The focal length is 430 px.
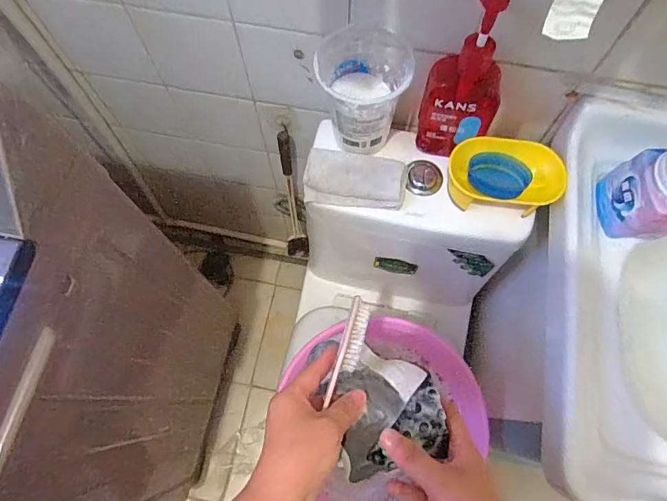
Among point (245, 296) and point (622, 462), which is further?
point (245, 296)

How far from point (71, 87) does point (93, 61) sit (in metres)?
0.106

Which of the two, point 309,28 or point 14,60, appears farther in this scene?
point 14,60

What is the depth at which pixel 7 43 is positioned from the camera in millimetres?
721

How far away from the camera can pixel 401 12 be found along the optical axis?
50.7cm

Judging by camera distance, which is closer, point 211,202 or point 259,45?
point 259,45

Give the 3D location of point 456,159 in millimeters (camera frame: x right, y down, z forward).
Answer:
(165, -122, 571)

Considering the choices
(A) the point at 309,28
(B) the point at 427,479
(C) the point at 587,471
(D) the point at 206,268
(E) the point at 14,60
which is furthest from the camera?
(D) the point at 206,268

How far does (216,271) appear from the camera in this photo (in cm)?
138.2

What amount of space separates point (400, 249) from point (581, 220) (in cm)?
33.7

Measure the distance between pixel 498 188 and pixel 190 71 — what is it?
0.522m

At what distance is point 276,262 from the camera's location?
139.0cm

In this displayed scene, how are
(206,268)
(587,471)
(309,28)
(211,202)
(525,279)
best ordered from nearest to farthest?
(587,471), (309,28), (525,279), (211,202), (206,268)

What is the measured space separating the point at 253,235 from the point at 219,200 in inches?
6.51

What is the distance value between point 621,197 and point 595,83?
15.3 cm

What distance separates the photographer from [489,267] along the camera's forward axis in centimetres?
68.8

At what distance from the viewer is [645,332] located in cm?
61.6

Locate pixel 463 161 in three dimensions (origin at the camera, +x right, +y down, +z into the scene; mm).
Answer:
(174, -119, 571)

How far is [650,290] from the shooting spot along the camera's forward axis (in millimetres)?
623

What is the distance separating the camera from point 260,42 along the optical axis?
0.608m

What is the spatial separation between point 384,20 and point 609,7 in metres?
0.249

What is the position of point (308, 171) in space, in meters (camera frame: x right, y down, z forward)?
(-0.036, -0.114, 0.613)

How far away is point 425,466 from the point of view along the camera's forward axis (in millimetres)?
341
